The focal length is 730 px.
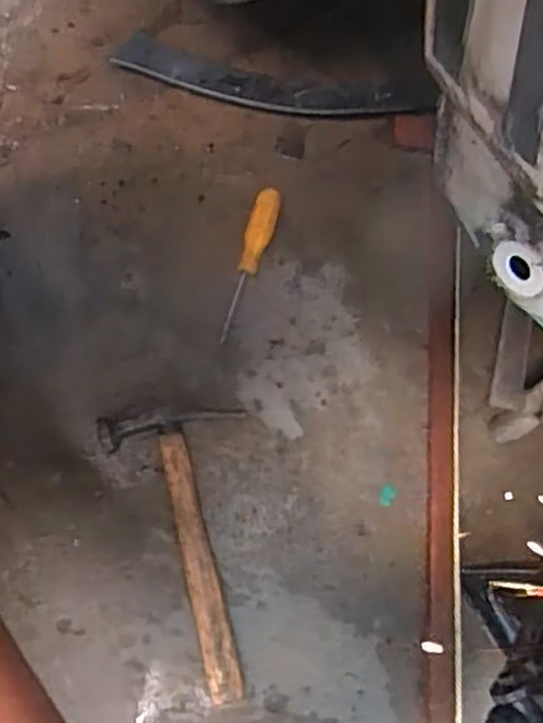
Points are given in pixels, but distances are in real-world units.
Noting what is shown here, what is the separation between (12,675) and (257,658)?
15.51 inches

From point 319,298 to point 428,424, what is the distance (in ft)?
0.498

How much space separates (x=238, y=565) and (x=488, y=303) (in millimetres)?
341

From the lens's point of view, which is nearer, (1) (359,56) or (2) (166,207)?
(2) (166,207)

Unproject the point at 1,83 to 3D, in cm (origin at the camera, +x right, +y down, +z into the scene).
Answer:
(-28.1, -28.8, 72.4)

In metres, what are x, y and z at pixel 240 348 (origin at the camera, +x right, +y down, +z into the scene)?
(-0.029, -0.013, 0.685)

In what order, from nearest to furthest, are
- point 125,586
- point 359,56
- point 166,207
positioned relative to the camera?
point 125,586
point 166,207
point 359,56

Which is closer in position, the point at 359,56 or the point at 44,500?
the point at 44,500

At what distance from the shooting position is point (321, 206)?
0.728 metres

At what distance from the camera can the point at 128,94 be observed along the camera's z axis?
0.735 meters

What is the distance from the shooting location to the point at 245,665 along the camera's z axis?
2.053ft

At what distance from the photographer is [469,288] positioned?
2.384 feet

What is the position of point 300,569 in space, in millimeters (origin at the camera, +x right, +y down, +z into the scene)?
(23, 172, 646)

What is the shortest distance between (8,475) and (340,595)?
29.8cm

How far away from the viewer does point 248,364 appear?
681 millimetres

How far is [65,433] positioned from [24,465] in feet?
0.140

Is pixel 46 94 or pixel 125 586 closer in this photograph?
pixel 125 586

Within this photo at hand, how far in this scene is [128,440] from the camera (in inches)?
25.51

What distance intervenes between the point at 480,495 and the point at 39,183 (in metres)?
0.503

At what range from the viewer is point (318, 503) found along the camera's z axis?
66.1 cm

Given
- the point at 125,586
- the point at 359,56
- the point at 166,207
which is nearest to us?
the point at 125,586

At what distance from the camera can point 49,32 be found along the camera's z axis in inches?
29.22

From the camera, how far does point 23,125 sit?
71.9 cm
